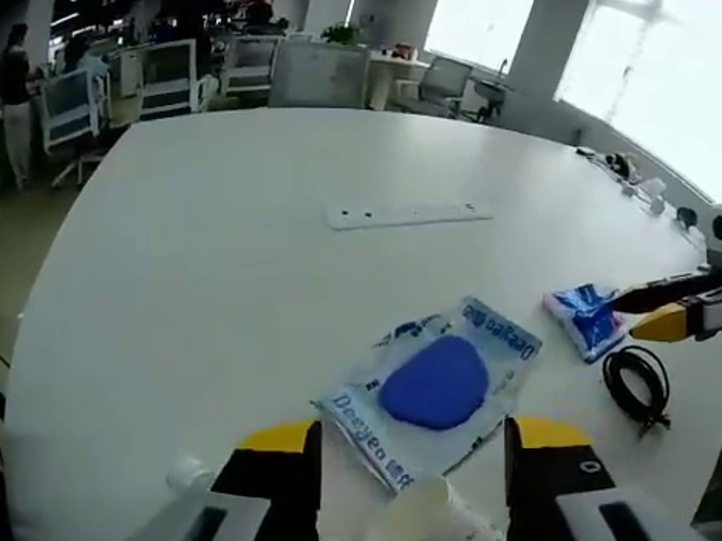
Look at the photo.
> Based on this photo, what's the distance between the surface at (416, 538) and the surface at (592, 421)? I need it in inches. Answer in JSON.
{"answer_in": 9.9}
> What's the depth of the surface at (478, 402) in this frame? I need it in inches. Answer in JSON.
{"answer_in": 10.1}
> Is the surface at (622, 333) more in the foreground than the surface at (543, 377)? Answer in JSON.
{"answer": false}
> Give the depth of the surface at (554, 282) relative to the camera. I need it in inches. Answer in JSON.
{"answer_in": 16.6}
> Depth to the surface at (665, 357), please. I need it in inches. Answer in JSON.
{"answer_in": 12.8}
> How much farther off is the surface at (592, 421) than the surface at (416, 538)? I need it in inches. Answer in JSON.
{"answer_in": 5.1}
